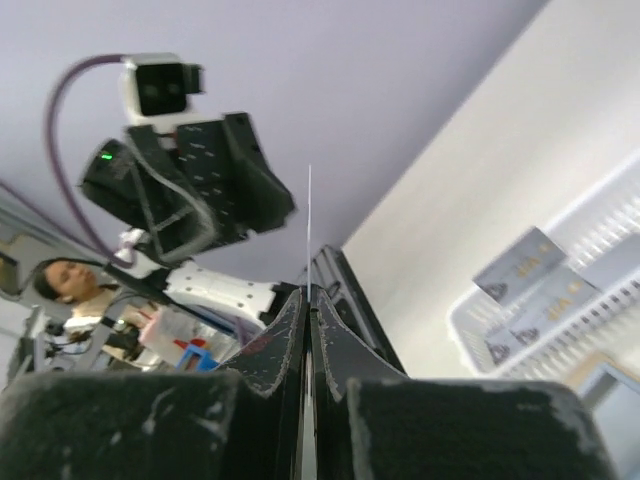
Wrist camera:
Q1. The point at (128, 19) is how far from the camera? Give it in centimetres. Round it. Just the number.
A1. 64

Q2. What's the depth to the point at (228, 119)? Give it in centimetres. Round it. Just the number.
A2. 31

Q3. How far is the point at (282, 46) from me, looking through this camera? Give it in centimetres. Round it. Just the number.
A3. 71

